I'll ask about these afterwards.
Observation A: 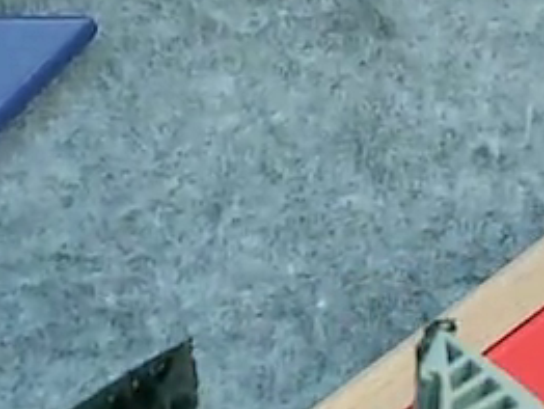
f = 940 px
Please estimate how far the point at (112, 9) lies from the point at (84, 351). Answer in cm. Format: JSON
{"answer_cm": 7.1}
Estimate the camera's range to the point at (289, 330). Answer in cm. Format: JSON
{"answer_cm": 18.3}
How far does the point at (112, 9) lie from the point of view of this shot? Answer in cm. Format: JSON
{"answer_cm": 19.5}
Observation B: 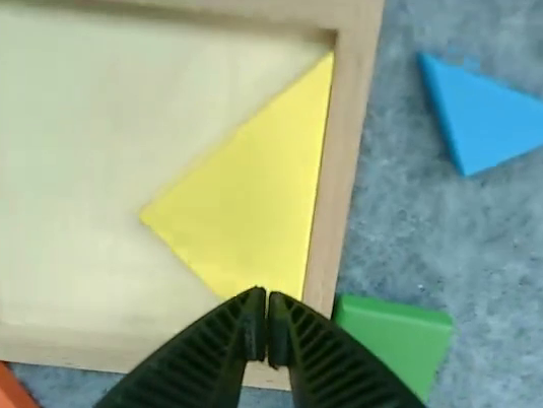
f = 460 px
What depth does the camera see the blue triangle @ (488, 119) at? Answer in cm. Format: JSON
{"answer_cm": 11.7}
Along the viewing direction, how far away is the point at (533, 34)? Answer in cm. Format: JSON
{"answer_cm": 11.7}
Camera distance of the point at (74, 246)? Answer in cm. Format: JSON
{"answer_cm": 15.0}
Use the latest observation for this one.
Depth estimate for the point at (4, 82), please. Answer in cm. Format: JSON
{"answer_cm": 13.3}
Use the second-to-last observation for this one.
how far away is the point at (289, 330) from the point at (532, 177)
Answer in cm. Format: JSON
{"answer_cm": 6.0}
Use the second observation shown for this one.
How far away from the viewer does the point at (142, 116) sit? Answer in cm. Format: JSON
{"answer_cm": 13.2}
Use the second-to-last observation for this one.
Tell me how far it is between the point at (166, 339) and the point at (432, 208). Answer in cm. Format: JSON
{"answer_cm": 6.0}
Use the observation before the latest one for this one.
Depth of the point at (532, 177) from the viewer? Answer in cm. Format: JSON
{"answer_cm": 19.6}
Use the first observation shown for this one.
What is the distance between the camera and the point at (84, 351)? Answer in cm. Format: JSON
{"answer_cm": 17.8}
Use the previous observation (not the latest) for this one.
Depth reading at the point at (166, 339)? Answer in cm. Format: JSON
{"answer_cm": 18.0}
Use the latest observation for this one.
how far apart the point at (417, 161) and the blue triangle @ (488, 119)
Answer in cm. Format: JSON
{"answer_cm": 2.2}
